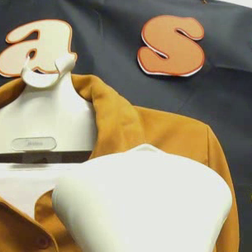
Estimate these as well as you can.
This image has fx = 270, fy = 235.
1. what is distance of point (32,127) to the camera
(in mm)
roughly 278 millimeters
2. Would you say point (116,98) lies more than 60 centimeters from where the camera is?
no
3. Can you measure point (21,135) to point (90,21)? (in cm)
roughly 64.0 centimeters
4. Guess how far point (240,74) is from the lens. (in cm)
roughly 79.5 centimeters
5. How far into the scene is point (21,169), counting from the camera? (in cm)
roughly 24.9 centimeters
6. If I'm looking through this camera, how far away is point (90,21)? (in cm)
roughly 78.1 centimeters
